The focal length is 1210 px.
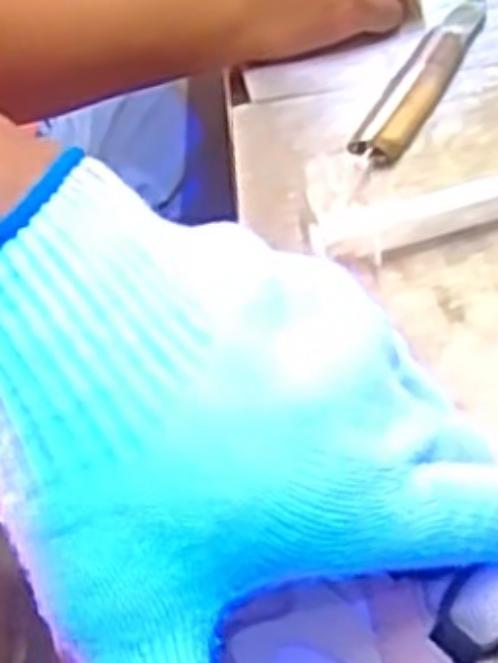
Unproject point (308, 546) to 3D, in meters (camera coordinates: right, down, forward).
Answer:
(0.014, 0.050, 0.282)

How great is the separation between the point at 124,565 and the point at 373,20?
51.1cm

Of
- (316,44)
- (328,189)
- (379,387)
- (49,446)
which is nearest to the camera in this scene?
(49,446)

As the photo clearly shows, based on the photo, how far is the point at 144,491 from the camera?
270mm

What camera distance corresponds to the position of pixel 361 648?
0.302 meters

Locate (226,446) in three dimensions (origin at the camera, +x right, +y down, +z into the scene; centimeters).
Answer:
(-0.5, 2.6, 27.4)

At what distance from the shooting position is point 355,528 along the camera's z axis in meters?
0.283

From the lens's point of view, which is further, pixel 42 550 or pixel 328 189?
pixel 328 189

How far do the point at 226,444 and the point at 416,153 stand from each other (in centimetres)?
39.2

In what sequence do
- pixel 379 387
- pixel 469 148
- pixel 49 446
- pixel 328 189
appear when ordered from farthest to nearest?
pixel 469 148, pixel 328 189, pixel 379 387, pixel 49 446

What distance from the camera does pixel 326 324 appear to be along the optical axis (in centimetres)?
30.7

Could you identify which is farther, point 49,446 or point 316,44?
point 316,44

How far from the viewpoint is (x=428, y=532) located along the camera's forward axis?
0.294m

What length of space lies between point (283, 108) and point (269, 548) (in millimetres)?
439

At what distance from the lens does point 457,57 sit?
2.261 ft

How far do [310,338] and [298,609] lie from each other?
0.070 meters

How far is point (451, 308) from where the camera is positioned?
1.782 feet

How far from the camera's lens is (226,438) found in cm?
27.4

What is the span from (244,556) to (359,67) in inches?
18.52

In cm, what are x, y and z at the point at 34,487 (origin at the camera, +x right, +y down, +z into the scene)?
(-4.8, 3.5, 27.1)

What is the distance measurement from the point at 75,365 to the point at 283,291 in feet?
0.209

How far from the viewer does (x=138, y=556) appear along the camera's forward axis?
0.889ft

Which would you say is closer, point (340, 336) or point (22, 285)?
point (22, 285)
